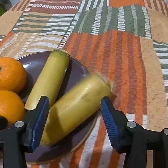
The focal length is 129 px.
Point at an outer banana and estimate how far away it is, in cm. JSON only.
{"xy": [77, 103], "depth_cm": 13.7}
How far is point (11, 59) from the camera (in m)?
0.189
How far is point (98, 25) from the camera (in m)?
0.302
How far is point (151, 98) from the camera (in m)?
0.163
